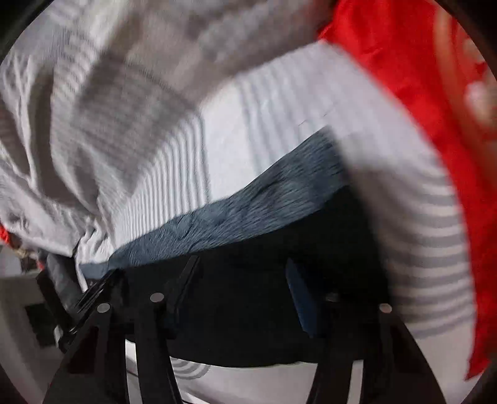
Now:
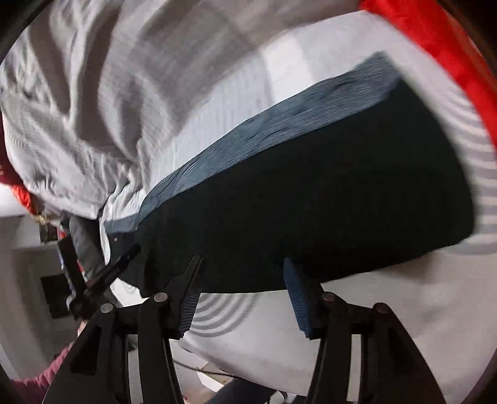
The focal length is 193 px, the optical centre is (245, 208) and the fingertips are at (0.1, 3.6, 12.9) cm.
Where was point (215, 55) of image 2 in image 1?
[152, 120]
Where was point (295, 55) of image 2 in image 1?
[234, 116]
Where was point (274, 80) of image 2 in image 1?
[211, 152]
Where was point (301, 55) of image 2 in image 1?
[241, 116]
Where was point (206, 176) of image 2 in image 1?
[151, 261]
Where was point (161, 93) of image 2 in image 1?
[107, 161]
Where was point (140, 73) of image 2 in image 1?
[85, 142]
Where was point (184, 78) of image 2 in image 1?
[126, 144]
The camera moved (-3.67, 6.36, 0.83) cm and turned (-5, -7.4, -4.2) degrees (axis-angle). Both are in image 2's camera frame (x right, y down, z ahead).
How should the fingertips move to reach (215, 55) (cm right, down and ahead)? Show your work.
Same point in image 1: (152, 120)
Lens distortion: too large to triangulate
Depth ≈ 17.5 cm
Right of the camera ≈ -3.6 cm
Down from the camera ≈ -18.6 cm
Offset = (right, down, depth) - fingertips = (-3.6, -18.6, 17.5) - (0.1, 3.6, 12.9) = (-3.7, -22.2, 4.6) cm
Is that point where the fingertips would close? no
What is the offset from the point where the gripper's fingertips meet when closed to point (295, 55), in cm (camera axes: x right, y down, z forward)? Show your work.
Same point in image 1: (234, 116)
Lens distortion: too large to triangulate
Depth ≈ 15.5 cm
Right of the camera ≈ 5.5 cm
Down from the camera ≈ -16.8 cm
Offset = (right, down, depth) - fingertips = (5.5, -16.8, 15.5) - (0.1, 3.6, 12.9) = (5.4, -20.4, 2.6) cm
Is that point where the fingertips would close? no
